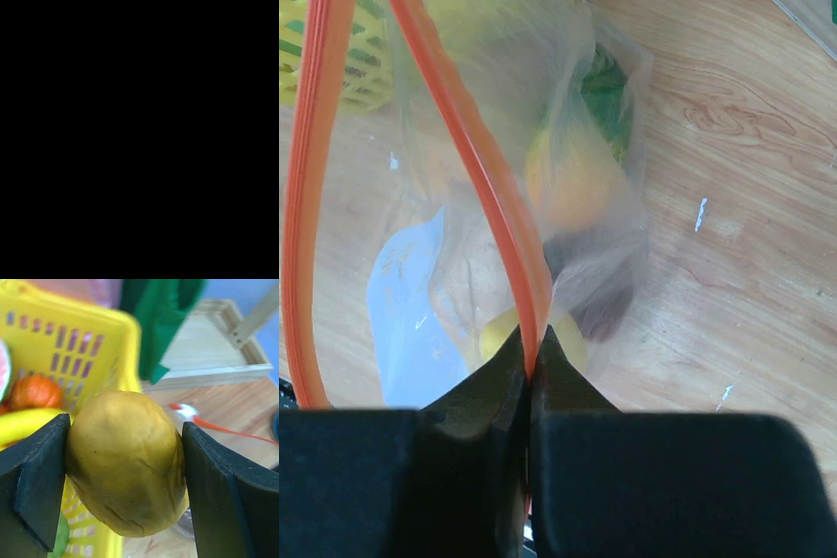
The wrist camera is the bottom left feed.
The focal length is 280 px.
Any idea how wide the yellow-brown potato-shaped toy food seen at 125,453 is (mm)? 55 mm
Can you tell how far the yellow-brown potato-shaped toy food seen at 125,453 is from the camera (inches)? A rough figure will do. 4 in
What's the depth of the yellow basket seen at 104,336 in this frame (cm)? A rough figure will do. 34 cm
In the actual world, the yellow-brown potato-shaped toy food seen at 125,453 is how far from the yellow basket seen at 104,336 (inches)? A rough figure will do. 10 in
